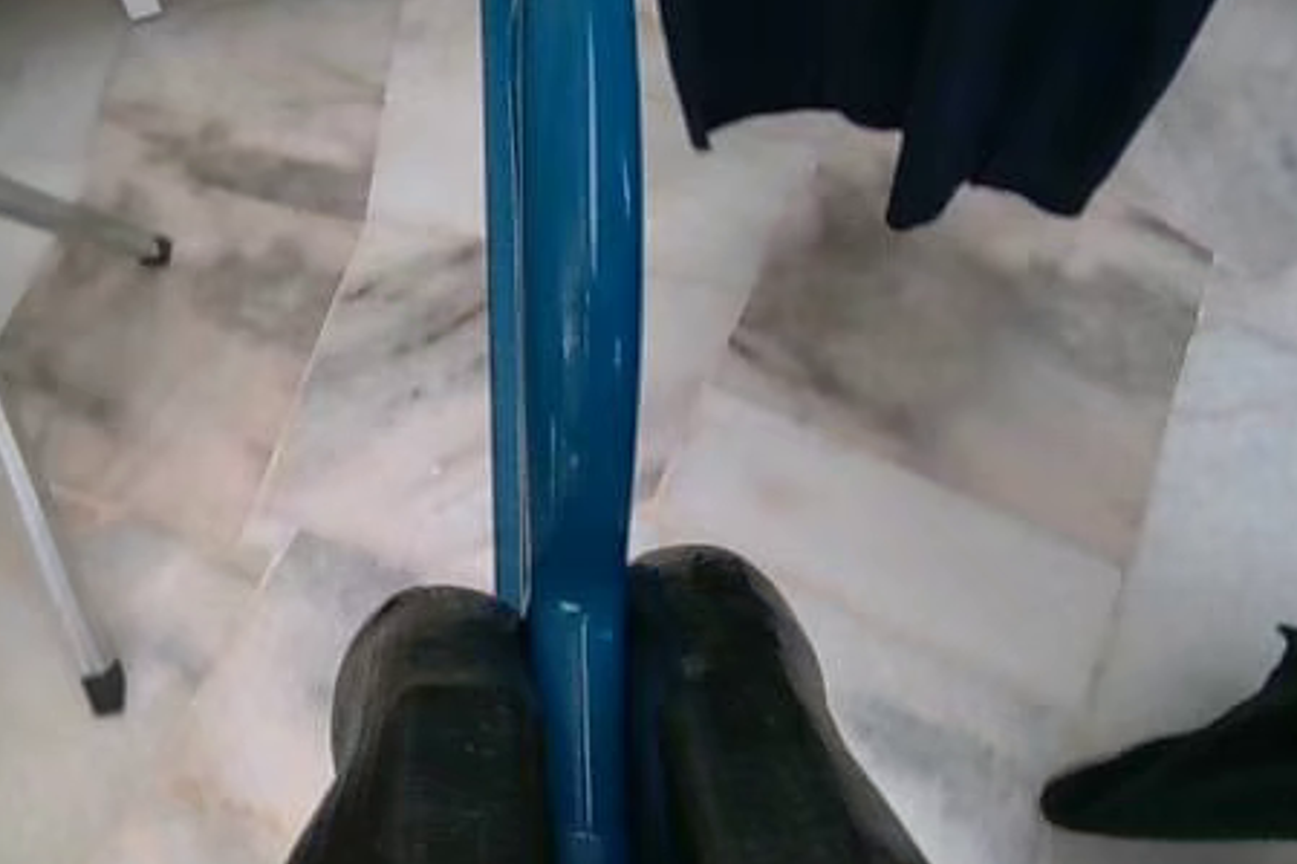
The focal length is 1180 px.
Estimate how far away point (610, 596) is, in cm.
8.3
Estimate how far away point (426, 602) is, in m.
0.09
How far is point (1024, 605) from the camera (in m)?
0.76
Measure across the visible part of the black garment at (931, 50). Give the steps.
True size ≈ 31.3 cm
Edge pixels: (671, 50), (1185, 50)
Size in the image = 1185 - 671 = 514 px
